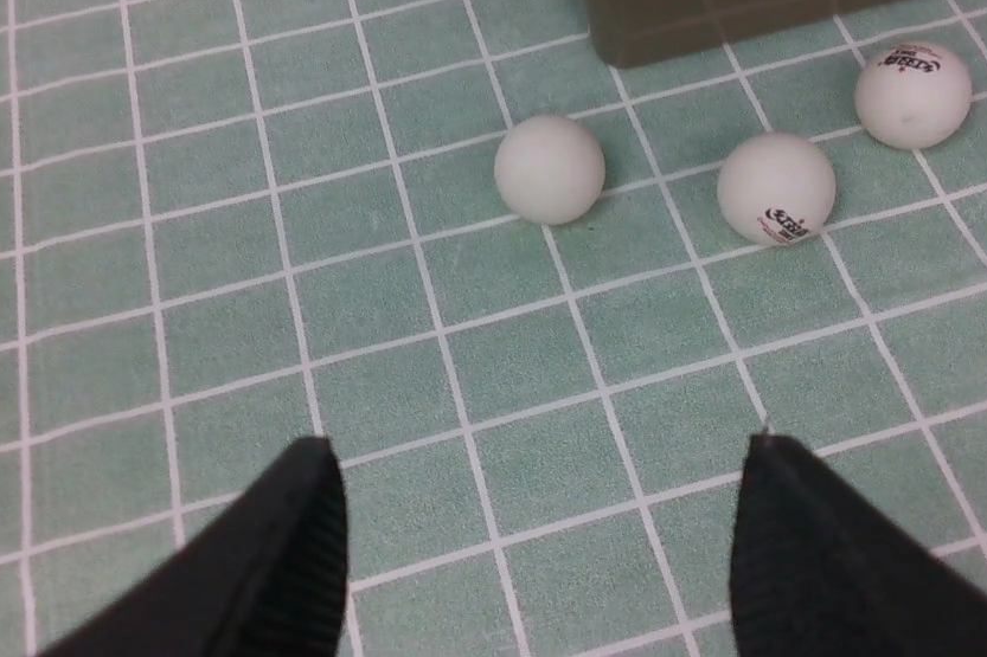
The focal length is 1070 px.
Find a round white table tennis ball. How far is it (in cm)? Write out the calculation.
Location: (776, 186)
Edges: (717, 189), (835, 189)
Size in pixels = 835 - 717 = 118 px
True size ≈ 4.0 cm
Distance = focal length · true size / size in pixels = 1070 · 4.0 / 118 = 36.3 cm
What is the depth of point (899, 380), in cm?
36.0
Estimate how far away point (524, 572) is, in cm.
33.2
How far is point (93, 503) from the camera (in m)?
0.350
